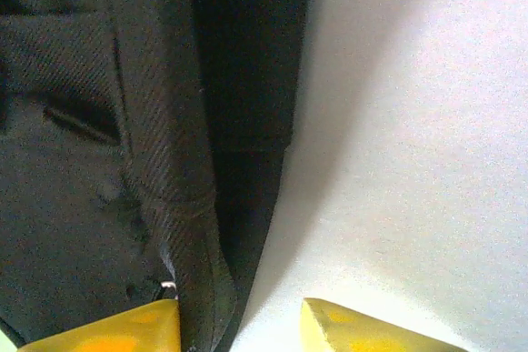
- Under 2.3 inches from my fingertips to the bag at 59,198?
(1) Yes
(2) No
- 2
